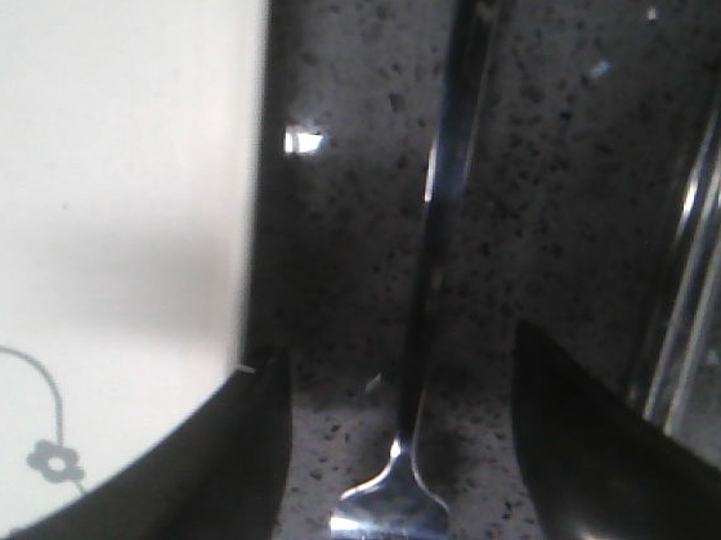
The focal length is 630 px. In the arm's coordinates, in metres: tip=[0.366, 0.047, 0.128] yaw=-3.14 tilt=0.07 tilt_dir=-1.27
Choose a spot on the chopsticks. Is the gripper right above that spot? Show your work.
Chopsticks: pixel (713, 207)
Spot straight below the gripper: (410, 349)
Error right in the image ≈ 0.058 m
Error up in the image ≈ 0.029 m
Image right, in the arm's axes = (cos(yaw), sin(yaw)) = (cos(-3.14), sin(-3.14)) = (-1.000, -0.002)
Image up, in the arm's axes = (-sin(yaw), cos(yaw)) = (0.002, -1.000)
Move = error right · image right + error up · image up = 0.058 · (-1.000, -0.002) + 0.029 · (0.002, -1.000) = (-0.058, -0.029) m
Target = tip + move = (0.366, 0.047) + (-0.058, -0.029) = (0.308, 0.018) m
Length of the move = √((-0.058)² + (-0.029)²) = 0.065 m
Lined up (within 0.02 m)? 0.065 ≥ 0.02, so no
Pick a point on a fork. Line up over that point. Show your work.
Fork: pixel (437, 246)
Spot straight below the gripper: (410, 349)
Error right in the image ≈ 0.006 m
Error up in the image ≈ 0.023 m
Image right, in the arm's axes = (cos(yaw), sin(yaw)) = (cos(-3.14), sin(-3.14)) = (-1.000, -0.002)
Image up, in the arm's axes = (-sin(yaw), cos(yaw)) = (0.002, -1.000)
Move = error right · image right + error up · image up = 0.006 · (-1.000, -0.002) + 0.023 · (0.002, -1.000) = (-0.006, -0.023) m
Target = tip + move = (0.366, 0.047) + (-0.006, -0.023) = (0.360, 0.024) m
Length of the move = √((-0.006)² + (-0.023)²) = 0.024 m
Lined up before the move (within 0.02 m)? 0.024 ≥ 0.02, so no
